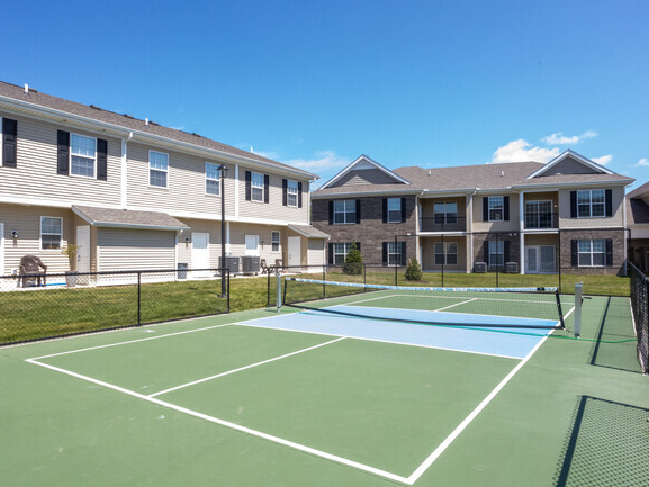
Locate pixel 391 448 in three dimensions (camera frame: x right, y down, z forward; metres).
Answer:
(0.64, 1.94, 4.10)

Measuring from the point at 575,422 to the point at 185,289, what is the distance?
15.3 meters

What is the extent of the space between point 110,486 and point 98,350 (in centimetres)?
564

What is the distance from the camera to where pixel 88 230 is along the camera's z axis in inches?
684

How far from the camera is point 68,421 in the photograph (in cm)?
485

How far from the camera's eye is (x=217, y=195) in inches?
928

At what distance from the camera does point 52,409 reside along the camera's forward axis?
17.1ft

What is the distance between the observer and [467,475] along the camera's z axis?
11.8 ft

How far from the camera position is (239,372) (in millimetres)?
6732

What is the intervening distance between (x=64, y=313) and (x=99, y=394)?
764 cm

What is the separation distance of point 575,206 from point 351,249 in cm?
1544

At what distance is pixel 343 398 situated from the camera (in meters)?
5.50

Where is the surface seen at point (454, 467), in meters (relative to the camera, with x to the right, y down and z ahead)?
(1.13, 1.93, 3.72)

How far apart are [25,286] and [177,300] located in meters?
5.58

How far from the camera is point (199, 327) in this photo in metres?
11.0

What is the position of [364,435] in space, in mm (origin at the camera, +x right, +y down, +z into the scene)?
(412, 1949, 4376)

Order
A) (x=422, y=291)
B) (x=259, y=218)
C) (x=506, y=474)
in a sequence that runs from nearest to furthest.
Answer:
1. (x=506, y=474)
2. (x=422, y=291)
3. (x=259, y=218)

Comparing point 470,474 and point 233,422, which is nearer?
point 470,474

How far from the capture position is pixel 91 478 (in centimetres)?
359

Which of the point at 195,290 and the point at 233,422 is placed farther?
the point at 195,290

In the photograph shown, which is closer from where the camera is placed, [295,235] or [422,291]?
[422,291]

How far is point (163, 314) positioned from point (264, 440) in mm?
9662

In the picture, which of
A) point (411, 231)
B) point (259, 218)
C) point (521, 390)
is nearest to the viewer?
point (521, 390)
